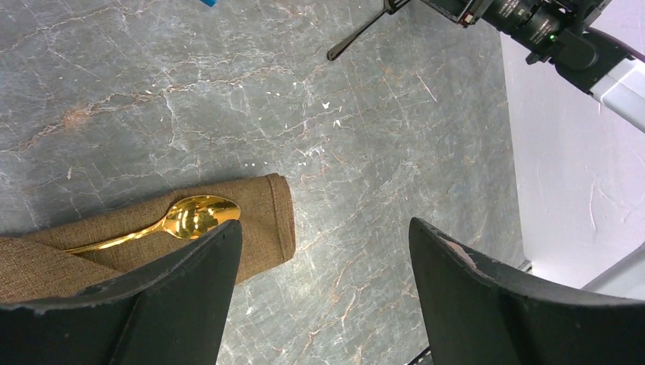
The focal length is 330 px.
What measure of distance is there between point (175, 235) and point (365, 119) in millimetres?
268

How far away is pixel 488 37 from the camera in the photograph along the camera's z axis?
72.1 cm

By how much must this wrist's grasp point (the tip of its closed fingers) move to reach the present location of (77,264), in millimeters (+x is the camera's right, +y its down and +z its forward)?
(-143, 28, 39)

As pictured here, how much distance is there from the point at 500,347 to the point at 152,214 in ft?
0.734

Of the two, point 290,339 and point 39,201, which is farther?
point 290,339

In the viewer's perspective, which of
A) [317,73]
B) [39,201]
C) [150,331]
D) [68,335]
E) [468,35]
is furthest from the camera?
[468,35]

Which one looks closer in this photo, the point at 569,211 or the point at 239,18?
the point at 239,18

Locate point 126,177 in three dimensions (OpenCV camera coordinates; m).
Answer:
(-0.144, -0.004, 0.235)

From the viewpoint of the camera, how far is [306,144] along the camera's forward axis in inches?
13.74

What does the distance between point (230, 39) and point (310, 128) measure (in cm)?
11.5

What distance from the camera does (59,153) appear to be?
210mm

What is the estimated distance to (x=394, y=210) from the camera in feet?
1.468

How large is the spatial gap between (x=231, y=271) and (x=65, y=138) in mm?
168

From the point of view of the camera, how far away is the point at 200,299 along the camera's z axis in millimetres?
99

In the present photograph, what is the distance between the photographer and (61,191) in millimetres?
209

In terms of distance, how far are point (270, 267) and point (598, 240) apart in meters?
0.770

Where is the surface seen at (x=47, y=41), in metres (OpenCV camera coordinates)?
(-0.180, -0.091, 0.209)

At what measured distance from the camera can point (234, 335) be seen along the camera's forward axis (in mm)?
282

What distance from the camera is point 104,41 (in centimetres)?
23.0

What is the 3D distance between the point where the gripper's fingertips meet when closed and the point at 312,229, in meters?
0.202

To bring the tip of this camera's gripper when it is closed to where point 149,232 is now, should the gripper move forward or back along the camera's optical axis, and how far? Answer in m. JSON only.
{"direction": "forward", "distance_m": 0.076}

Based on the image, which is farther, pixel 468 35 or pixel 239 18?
pixel 468 35

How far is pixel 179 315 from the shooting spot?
0.281 ft

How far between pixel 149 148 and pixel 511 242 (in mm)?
754

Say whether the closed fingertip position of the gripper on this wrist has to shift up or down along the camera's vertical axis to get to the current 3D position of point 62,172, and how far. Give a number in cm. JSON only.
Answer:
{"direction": "up", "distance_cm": 2.6}

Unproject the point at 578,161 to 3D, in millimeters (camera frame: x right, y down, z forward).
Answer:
(553, -49, 718)

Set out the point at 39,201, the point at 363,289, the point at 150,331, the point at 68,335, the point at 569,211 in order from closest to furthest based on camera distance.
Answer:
the point at 68,335 → the point at 150,331 → the point at 39,201 → the point at 363,289 → the point at 569,211
